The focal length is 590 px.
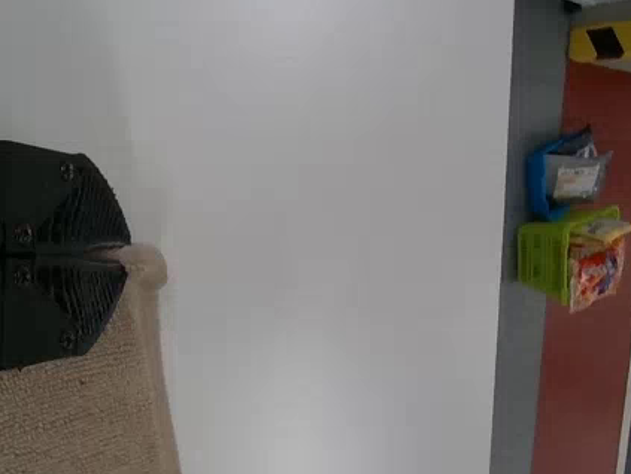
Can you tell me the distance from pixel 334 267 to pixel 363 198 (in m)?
0.039

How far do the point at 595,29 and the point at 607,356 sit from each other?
4.619 feet

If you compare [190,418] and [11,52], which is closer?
[11,52]

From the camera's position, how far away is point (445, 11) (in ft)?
1.080

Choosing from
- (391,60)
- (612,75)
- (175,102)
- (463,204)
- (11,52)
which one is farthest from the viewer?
(612,75)

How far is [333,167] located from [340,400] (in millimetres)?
126

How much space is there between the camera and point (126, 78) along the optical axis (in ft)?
0.731

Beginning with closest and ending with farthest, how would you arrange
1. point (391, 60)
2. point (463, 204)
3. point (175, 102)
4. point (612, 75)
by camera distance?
1. point (175, 102)
2. point (391, 60)
3. point (463, 204)
4. point (612, 75)

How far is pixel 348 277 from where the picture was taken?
30.9 centimetres

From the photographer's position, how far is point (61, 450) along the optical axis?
22.2cm

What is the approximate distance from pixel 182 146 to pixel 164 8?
0.053m

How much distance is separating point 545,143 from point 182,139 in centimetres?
191.0

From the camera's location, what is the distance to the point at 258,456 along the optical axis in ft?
0.941

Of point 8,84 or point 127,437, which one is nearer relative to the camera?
point 8,84

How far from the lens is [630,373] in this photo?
2712 mm

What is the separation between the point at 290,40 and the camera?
267mm

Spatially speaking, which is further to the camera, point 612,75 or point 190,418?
point 612,75

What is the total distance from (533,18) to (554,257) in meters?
0.737

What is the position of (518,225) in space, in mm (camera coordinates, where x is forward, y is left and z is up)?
(1900, -660, 36)

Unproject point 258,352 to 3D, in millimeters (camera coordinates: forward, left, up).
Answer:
(279, 27, -55)

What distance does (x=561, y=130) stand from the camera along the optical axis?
2006mm

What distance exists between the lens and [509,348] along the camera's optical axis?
1971 millimetres

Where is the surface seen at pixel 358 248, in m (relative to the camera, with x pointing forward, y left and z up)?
(0.311, -0.023, -0.006)
